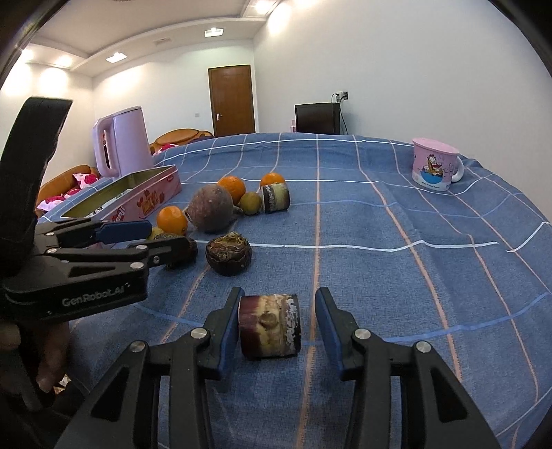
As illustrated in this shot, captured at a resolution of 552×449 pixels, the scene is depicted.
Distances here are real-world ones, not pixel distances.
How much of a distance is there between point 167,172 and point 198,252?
0.203m

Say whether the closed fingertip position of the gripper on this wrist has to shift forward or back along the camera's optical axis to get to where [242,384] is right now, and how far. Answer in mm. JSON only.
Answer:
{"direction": "back", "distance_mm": 41}

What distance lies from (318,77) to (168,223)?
2198 millimetres

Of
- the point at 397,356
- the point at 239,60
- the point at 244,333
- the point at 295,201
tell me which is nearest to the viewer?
the point at 397,356

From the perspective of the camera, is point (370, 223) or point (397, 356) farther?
point (370, 223)

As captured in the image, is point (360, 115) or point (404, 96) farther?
point (360, 115)

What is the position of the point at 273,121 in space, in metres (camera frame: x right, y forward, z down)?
(-0.083, 3.175, -1.949)

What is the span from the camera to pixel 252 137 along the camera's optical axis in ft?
1.587

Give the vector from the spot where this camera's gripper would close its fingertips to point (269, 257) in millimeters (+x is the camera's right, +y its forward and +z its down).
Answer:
(-8, 49, -20)

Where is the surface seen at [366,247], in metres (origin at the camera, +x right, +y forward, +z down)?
(0.078, 0.177, 0.009)

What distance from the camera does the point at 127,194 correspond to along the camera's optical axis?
0.230 meters

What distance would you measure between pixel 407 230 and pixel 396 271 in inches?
2.62

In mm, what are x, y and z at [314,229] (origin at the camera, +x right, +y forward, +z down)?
(36, 207, -8)

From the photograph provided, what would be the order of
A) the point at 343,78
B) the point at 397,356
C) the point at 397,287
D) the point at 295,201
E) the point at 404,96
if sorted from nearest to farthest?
the point at 397,356 < the point at 397,287 < the point at 295,201 < the point at 404,96 < the point at 343,78

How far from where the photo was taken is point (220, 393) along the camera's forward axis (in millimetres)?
83

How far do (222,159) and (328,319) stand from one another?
1.567 feet

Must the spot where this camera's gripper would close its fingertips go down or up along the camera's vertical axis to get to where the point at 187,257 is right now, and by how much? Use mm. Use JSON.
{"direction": "up", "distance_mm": 20}

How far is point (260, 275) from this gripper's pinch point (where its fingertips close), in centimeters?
3.5

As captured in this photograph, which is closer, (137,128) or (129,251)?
(129,251)

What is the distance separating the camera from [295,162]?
43.4 cm

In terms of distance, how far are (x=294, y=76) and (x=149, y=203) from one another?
2.679 meters

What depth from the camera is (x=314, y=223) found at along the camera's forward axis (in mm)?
218

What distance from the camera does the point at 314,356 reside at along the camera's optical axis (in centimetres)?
10.0

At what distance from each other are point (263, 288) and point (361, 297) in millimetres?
69

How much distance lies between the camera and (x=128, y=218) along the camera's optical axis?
0.769 ft

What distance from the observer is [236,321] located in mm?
93

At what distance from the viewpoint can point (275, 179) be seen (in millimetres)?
270
